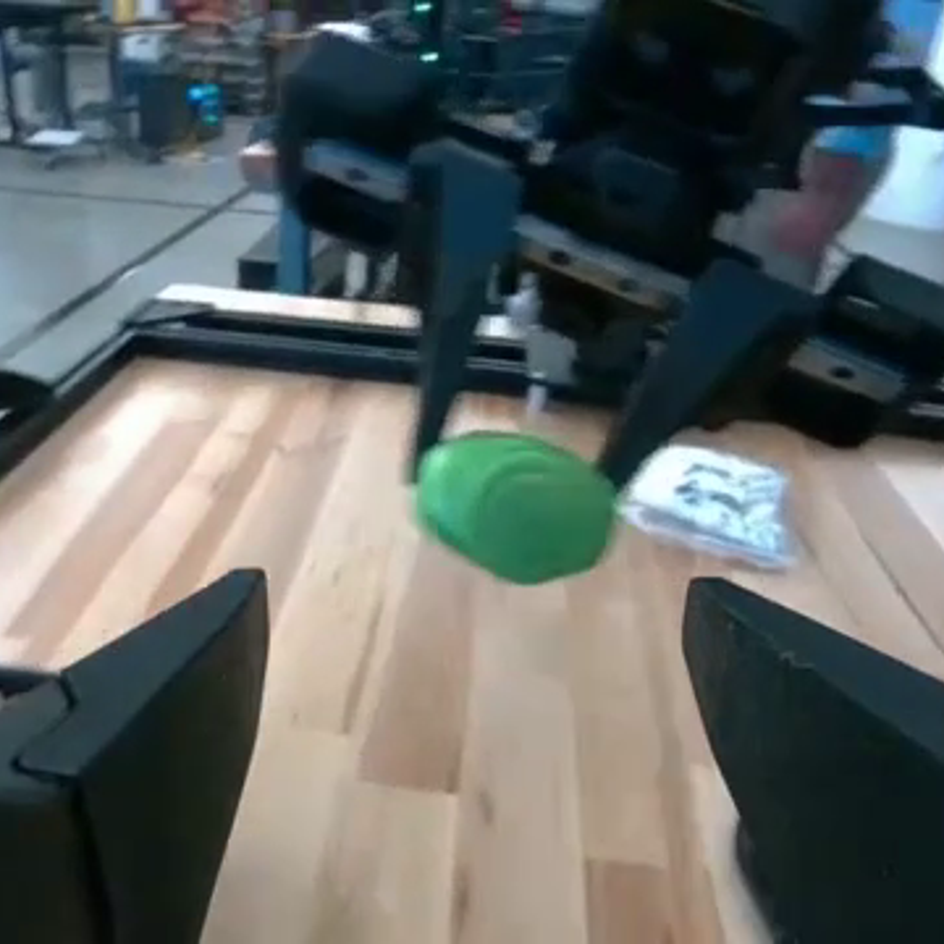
Prompt: Width of the green bottle greater than 1 cm?
Response: yes

Prompt: Need the closer of the green bottle and the white packet at (706,496) to the camera.
Response: the green bottle

Prompt: Estimate the real-world distance between the green bottle at (515,499) and the white packet at (706,496). (in cm) No need to be exact.
Response: 39 cm

